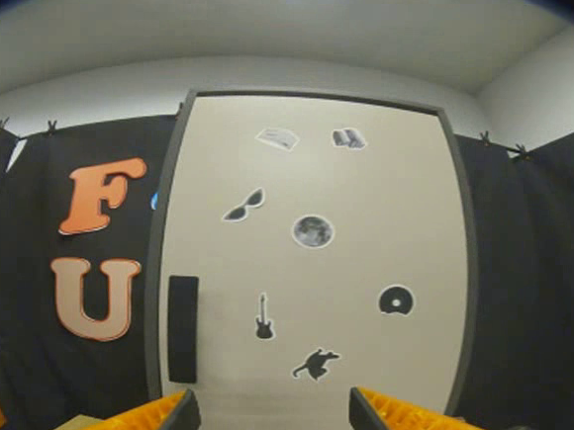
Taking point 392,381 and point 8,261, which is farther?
point 8,261

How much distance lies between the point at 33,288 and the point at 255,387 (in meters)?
0.951

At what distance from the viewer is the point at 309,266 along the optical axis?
1.067ft

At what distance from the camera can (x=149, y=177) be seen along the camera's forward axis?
856 millimetres

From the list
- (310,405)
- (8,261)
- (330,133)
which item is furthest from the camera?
(8,261)

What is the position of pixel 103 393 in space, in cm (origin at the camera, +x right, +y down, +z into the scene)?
(-55.7, 58.0, 67.7)

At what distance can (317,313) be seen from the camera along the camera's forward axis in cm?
30.9

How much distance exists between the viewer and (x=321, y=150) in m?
0.378

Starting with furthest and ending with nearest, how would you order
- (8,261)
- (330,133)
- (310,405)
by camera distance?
1. (8,261)
2. (330,133)
3. (310,405)

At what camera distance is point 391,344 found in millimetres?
301

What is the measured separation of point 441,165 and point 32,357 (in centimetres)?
125.5

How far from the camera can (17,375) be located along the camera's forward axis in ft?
2.140

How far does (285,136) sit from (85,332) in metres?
0.830

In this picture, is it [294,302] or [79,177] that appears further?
[79,177]

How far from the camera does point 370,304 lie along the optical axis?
31.5cm

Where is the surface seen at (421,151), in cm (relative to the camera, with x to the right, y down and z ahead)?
(17.8, -10.3, 39.0)

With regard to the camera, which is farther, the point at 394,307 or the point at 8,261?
the point at 8,261

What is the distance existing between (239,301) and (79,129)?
1.089 metres

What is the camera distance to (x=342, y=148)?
38.2 cm

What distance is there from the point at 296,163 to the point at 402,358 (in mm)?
280

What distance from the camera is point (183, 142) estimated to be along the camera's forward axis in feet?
1.220

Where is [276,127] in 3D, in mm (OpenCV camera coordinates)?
(-12, -128, 388)
